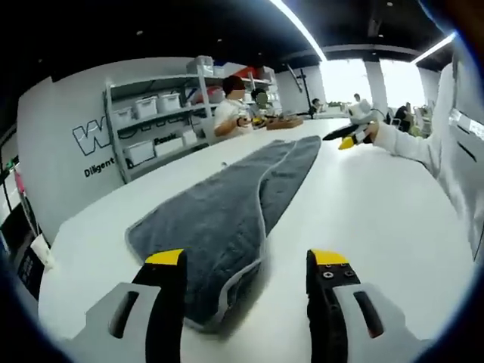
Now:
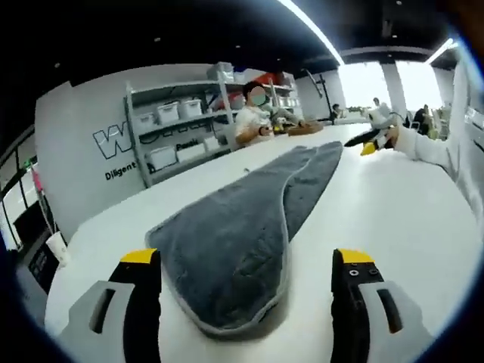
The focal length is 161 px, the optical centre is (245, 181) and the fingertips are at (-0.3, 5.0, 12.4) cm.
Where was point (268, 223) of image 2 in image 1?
[246, 217]
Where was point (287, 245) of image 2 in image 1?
[265, 239]
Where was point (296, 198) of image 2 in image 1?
[274, 192]
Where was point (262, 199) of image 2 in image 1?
[239, 193]
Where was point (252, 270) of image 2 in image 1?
[231, 264]
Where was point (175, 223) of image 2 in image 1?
[153, 219]
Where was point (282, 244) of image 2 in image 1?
[260, 238]
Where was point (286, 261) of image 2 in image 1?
[263, 255]
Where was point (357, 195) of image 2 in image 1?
[335, 190]
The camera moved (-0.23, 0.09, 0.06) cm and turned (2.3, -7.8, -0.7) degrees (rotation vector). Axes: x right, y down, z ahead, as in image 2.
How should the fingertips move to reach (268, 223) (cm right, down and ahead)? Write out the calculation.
In image 1: (246, 217)
Lens distortion: small
Without the rotation = (246, 217) rotated by (-2.3, 7.8, 0.7) degrees = (268, 224)
Parallax in y = 224 - 223 = 1 px, too small to triangulate
Estimated depth ≈ 22.5 cm
Right of the camera ≈ 3.4 cm
Down from the camera ≈ 6.1 cm
Offset = (right, down, depth) - fingertips = (3.4, 6.1, 22.5) - (-0.3, 5.0, 12.4) = (3.7, 1.1, 10.1) cm
Between the fingers? no
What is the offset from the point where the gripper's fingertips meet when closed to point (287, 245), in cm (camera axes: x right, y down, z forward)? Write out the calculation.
In image 1: (265, 239)
Lens distortion: small
Without the rotation = (265, 239) rotated by (-2.3, 7.8, 0.7) degrees = (287, 248)
Parallax in y = 248 - 245 = 3 px, too small to triangulate
Estimated depth ≈ 17.2 cm
Right of the camera ≈ 5.0 cm
Down from the camera ≈ 7.5 cm
Offset = (right, down, depth) - fingertips = (5.0, 7.5, 17.2) - (-0.3, 5.0, 12.4) = (5.3, 2.5, 4.8) cm
Between the fingers? no
